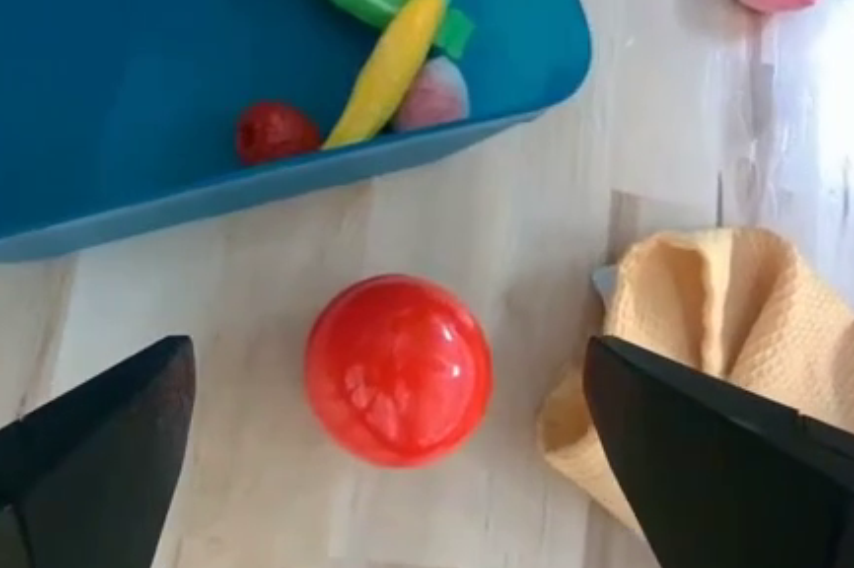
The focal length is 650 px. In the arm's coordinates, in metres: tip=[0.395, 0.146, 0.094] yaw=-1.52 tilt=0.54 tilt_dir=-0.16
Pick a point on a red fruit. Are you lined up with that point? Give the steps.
Red fruit: at (397, 369)
Going straight down, the gripper lands at: (355, 365)
Error right in the image ≈ 0.011 m
Error up in the image ≈ -0.001 m
Image right, in the arm's axes = (cos(yaw), sin(yaw)) = (cos(-1.52), sin(-1.52)) = (0.051, -0.999)
Image up, in the arm's axes = (-sin(yaw), cos(yaw)) = (0.999, 0.051)
Move = error right × image right + error up × image up = 0.011 × (0.051, -0.999) + (-0.001) × (0.999, 0.051) = (0.000, -0.011) m
New position = tip + move = (0.395, 0.146) + (0.000, -0.011) = (0.395, 0.135) m
Length of the move = √(0.000² + (-0.011)²) = 0.011 m
Lined up (within 0.02 m)? 0.011 < 0.02, so yes
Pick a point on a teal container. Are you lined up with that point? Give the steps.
Teal container: at (16, 79)
Going straight down, the gripper lands at: (355, 365)
Error right in the image ≈ -0.105 m
Error up in the image ≈ 0.089 m
Image right, in the arm's axes = (cos(yaw), sin(yaw)) = (cos(-1.52), sin(-1.52)) = (0.051, -0.999)
Image up, in the arm's axes = (-sin(yaw), cos(yaw)) = (0.999, 0.051)
Move = error right × image right + error up × image up = -0.105 × (0.051, -0.999) + 0.089 × (0.999, 0.051) = (0.084, 0.109) m
New position = tip + move = (0.395, 0.146) + (0.084, 0.109) = (0.479, 0.255) m
Length of the move = √(0.084² + 0.109²) = 0.138 m
Lined up (within 0.02 m)? 0.138 ≥ 0.02, so no
